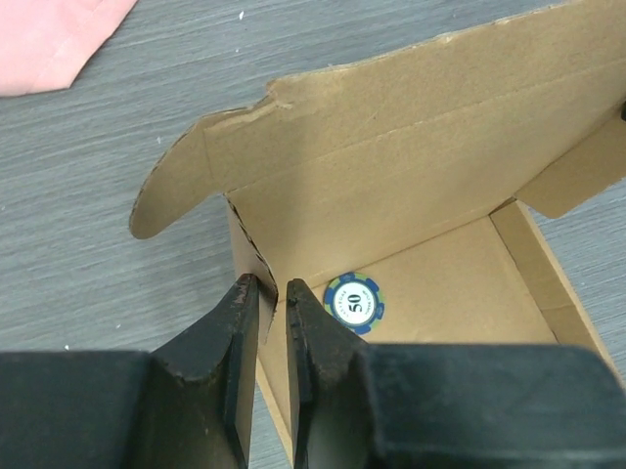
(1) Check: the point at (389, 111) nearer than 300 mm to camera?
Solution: Yes
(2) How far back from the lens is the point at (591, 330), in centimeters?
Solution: In this image, the depth of the point at (591, 330) is roughly 29.0 cm.
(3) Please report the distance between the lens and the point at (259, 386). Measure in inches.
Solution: The point at (259, 386) sits 10.7 in from the camera.
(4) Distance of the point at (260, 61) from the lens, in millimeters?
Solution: The camera is separated from the point at (260, 61) by 309 mm.
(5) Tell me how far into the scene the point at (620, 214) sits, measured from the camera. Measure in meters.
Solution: In this image, the depth of the point at (620, 214) is roughly 0.330 m.
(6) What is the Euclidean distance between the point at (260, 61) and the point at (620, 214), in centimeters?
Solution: Measured point to point, the point at (260, 61) and the point at (620, 214) are 29.0 cm apart.
